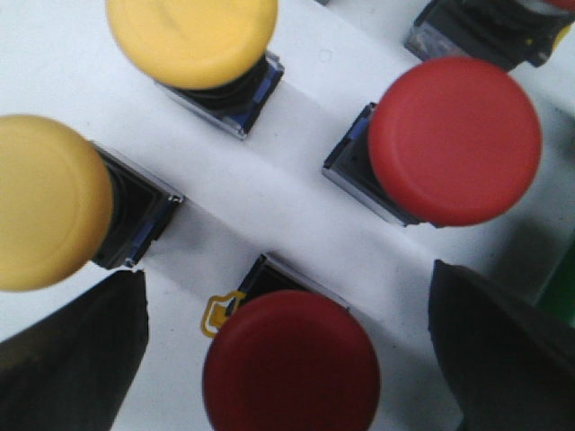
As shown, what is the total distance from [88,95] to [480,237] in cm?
16.0

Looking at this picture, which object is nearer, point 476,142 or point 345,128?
point 476,142

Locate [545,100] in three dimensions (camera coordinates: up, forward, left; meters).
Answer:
(0.038, 0.176, -0.102)

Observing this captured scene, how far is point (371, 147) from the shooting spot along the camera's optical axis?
100 millimetres

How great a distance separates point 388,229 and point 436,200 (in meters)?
0.075

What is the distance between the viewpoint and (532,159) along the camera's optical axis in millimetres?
98

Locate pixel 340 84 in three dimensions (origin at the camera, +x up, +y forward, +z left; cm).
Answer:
(4.3, 17.3, -2.0)

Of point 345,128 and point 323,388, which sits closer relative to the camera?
point 323,388

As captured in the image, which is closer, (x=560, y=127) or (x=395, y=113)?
(x=395, y=113)

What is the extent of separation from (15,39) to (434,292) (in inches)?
6.83

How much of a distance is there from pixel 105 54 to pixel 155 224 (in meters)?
0.073

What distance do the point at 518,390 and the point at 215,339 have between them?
6.0cm

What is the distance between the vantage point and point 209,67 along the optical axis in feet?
0.320

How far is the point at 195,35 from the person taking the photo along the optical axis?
9.7 cm

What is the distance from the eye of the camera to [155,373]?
166 mm

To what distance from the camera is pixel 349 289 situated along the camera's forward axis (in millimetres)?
169

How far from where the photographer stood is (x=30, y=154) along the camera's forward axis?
93 mm

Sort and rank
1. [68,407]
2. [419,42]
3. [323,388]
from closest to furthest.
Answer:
1. [68,407]
2. [323,388]
3. [419,42]

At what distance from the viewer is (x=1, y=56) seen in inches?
6.64

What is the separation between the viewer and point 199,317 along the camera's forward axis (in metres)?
0.167

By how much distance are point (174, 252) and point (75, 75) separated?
3.04 inches

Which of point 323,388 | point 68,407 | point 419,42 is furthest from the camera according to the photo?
point 419,42

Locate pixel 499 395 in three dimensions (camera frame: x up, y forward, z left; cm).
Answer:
(-3.7, 8.2, -3.9)
